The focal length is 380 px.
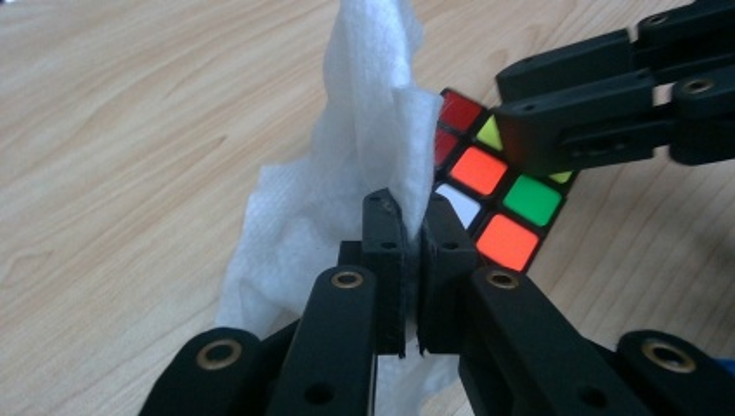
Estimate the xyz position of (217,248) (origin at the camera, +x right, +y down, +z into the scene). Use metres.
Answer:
(-0.067, 0.018, 0.167)

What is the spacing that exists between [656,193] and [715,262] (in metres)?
0.039

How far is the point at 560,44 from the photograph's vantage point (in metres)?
0.238

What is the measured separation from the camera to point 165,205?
0.580ft

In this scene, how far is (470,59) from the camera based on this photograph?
22.9 cm

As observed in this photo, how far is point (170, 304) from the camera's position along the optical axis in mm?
155

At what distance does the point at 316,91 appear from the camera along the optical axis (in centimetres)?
21.3

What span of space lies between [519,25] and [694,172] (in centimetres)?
13.4

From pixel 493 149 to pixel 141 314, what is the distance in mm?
151

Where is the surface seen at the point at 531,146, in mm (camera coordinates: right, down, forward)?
(49, -19, 112)

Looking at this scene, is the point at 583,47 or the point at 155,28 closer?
the point at 583,47

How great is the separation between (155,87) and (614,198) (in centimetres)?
25.2

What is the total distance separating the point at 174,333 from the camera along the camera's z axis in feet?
0.490

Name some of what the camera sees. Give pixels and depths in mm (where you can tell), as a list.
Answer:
- table [130, 130]: 197 mm
- white wipe [364, 130]
- puzzle cube [503, 196]: 118 mm

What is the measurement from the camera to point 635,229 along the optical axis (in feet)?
0.580

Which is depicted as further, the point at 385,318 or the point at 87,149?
the point at 87,149

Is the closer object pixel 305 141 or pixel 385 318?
pixel 385 318

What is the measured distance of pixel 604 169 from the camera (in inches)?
7.60
